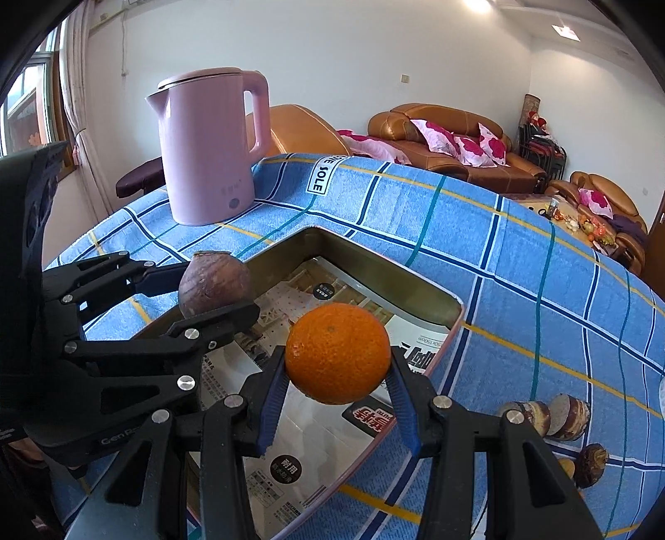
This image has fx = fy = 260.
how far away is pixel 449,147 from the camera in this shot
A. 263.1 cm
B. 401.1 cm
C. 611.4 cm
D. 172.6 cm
D. 172.6 cm

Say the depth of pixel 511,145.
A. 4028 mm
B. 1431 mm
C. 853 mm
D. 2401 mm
D. 2401 mm

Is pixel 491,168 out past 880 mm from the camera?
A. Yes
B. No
A. Yes

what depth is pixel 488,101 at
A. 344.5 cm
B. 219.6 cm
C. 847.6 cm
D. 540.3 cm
B. 219.6 cm

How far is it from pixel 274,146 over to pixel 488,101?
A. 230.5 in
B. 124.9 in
B. 124.9 in

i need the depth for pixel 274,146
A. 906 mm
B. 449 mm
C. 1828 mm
A. 906 mm

